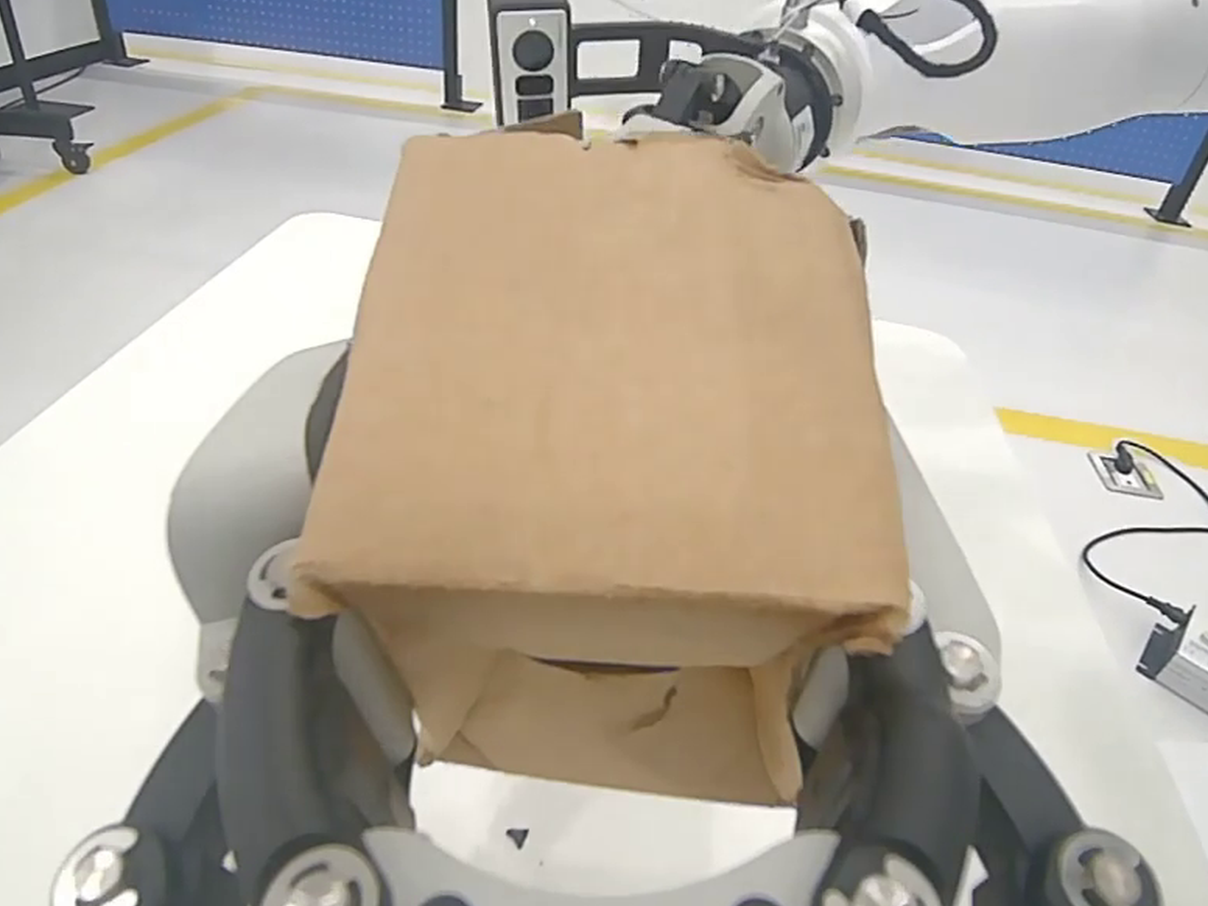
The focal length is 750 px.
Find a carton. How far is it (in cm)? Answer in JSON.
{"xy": [609, 399], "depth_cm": 9.5}
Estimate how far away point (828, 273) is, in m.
0.108
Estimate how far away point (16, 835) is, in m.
0.241
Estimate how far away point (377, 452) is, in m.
0.091
